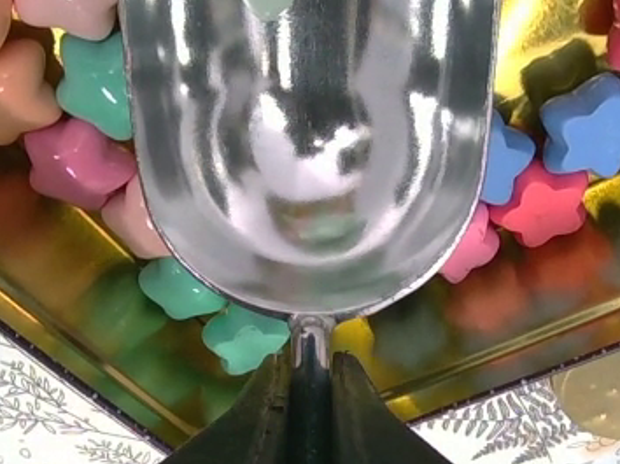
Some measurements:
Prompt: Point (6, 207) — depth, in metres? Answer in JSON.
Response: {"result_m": 0.149}

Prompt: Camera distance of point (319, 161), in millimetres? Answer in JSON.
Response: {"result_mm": 110}

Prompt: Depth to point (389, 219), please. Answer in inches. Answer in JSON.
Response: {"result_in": 4.4}

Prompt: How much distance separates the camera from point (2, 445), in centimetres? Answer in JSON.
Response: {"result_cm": 24.5}

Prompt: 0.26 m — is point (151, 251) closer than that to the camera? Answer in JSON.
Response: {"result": true}

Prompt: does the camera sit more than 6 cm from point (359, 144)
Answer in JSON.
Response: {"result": true}

